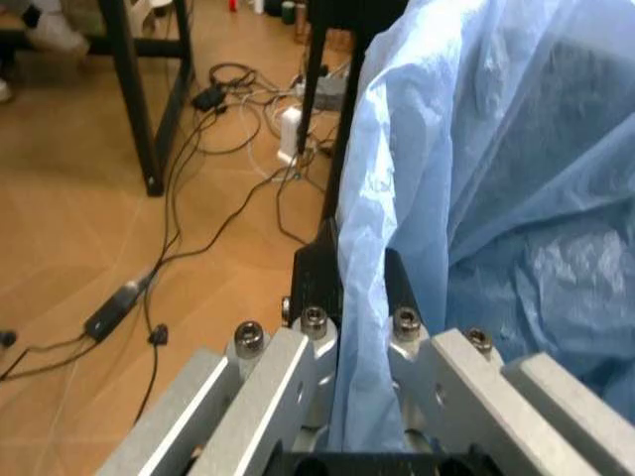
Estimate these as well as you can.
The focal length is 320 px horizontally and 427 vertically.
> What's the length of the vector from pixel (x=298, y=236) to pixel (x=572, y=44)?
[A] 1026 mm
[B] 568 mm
A
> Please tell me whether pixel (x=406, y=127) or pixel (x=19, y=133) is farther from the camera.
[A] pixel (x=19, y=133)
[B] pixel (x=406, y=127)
A
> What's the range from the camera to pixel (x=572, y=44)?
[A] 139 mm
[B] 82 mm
A
